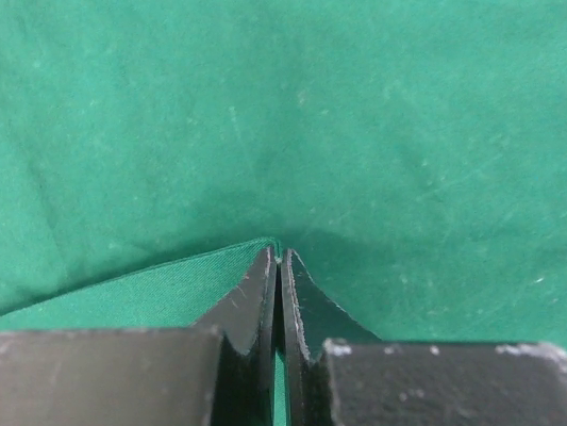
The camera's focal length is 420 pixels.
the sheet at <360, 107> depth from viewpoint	0.16m
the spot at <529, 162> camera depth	0.16m
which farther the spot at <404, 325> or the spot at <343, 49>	The spot at <404, 325>
